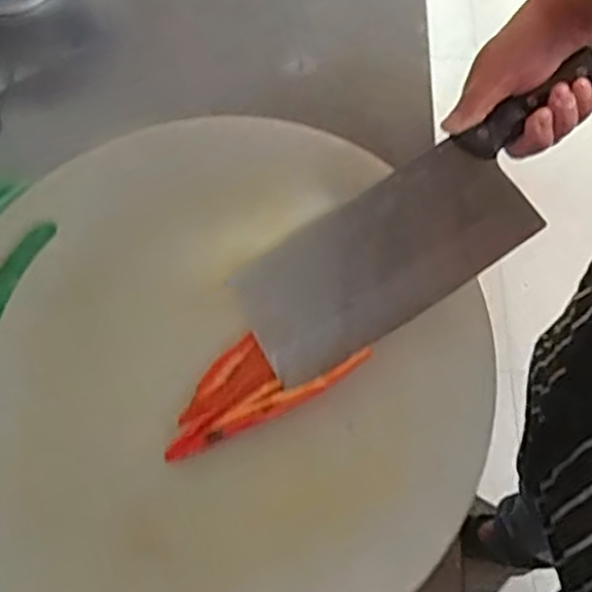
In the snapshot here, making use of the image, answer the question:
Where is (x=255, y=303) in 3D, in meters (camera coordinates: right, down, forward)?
(-0.027, 0.002, 0.503)

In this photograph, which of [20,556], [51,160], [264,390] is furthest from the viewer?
[51,160]

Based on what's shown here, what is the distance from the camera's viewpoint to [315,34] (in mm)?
647

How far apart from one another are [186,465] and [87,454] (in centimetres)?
6.3

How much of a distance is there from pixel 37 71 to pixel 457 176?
1.234ft

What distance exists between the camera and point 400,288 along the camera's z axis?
19.20 inches

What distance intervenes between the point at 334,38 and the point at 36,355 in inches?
14.75

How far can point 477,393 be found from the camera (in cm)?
46.6

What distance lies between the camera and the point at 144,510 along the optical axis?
0.454 metres

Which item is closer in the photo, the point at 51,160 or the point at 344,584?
the point at 344,584

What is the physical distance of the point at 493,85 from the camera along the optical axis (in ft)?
1.559

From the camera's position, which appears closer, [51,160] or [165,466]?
[165,466]

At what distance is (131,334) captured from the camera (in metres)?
0.521

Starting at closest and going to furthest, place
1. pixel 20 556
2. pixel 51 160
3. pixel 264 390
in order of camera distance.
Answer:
1. pixel 20 556
2. pixel 264 390
3. pixel 51 160

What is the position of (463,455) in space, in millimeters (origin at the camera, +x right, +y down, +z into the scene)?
(103, 93, 458)

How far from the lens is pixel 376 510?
17.87 inches

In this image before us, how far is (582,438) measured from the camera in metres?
0.470

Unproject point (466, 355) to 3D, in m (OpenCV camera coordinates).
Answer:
(0.111, 0.035, 0.473)

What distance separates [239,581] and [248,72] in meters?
0.403

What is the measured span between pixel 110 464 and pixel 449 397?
0.699 ft

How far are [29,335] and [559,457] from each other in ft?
1.227

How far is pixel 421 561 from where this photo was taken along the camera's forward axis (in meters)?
0.448

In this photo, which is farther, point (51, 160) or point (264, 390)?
point (51, 160)
